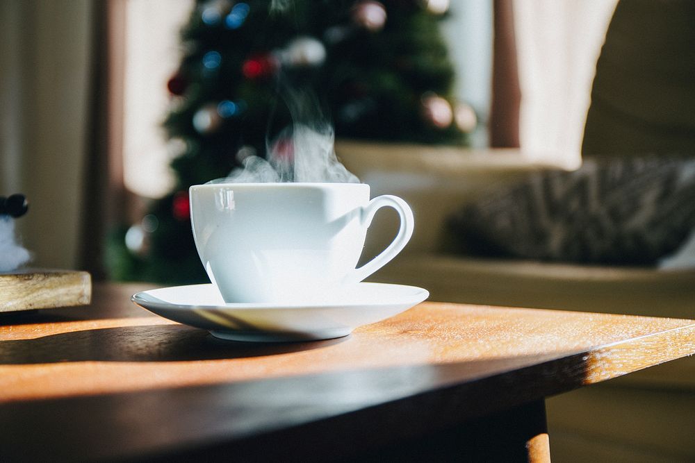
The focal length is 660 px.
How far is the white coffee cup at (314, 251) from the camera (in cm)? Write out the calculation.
Edges: (193, 231), (413, 231)
Physical size: about 15.6 cm
Size in pixels = 413 - 193 = 220 px
Distance from the camera = focal length * physical size / size in pixels = 660 * 15.6 / 220 = 46.8 cm
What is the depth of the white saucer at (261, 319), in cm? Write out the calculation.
Edges: (132, 300), (429, 296)
Physical size: about 19.0 cm
Size in pixels = sqrt((429 - 132)^2 + (300 - 296)^2) = 297 px
Distance from the camera = focal length * physical size / size in pixels = 660 * 19.0 / 297 = 42.2 cm
